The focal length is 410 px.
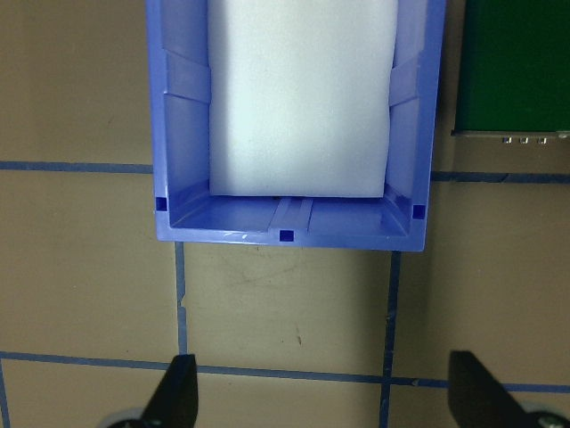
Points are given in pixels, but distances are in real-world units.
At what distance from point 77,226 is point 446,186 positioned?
0.38 m

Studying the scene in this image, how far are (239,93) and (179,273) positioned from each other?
19.9cm

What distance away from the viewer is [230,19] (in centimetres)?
35.8

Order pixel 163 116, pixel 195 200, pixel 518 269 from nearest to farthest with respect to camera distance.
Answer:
pixel 163 116 → pixel 195 200 → pixel 518 269

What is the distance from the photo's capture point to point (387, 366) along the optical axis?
440 mm

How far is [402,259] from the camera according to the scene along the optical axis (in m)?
0.41

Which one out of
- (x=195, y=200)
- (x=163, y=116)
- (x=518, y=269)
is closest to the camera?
(x=163, y=116)

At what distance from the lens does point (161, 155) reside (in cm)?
28.8

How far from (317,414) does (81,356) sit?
0.28 m

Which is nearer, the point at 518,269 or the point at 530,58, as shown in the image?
the point at 530,58

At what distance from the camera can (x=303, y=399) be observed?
1.501 feet

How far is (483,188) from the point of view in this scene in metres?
0.39

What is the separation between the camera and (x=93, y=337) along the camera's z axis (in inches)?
18.36

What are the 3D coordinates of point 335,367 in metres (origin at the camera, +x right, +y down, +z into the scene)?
(0.050, 0.166, 0.446)

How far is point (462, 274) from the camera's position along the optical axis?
412 mm

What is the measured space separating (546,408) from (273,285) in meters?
0.32

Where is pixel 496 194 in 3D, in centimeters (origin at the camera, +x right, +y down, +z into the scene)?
(19.8, -1.9, 39.3)

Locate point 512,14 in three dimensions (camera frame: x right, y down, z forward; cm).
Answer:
(16.9, -15.0, 30.9)

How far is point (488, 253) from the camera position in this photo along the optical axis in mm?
405

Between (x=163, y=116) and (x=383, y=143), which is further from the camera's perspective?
(x=383, y=143)

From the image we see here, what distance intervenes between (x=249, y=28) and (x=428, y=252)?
0.883 ft

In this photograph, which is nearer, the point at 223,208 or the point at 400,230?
the point at 400,230

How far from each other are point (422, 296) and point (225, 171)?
0.767 ft
